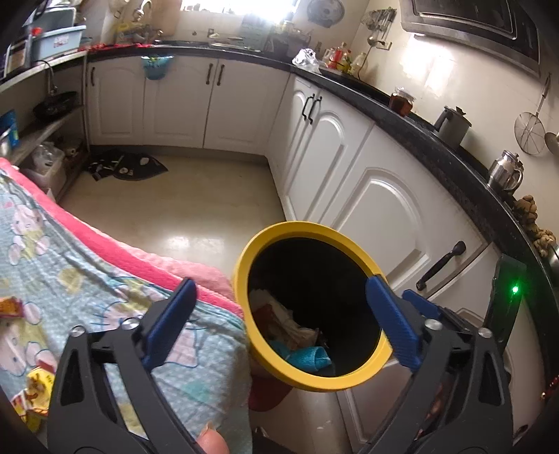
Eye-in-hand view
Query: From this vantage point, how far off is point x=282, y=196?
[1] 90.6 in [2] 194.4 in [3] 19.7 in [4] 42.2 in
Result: 4
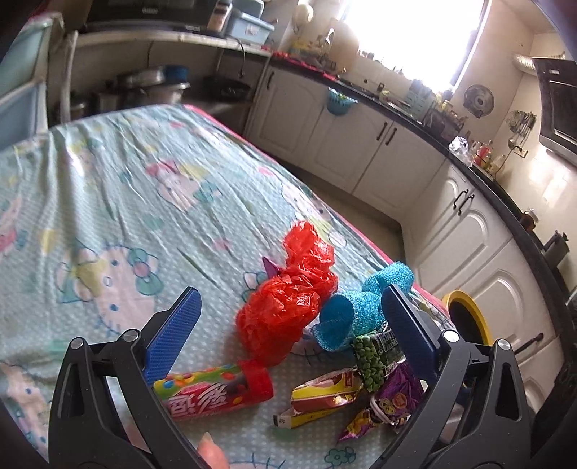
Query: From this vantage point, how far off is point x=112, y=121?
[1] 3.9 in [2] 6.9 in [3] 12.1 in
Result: 3
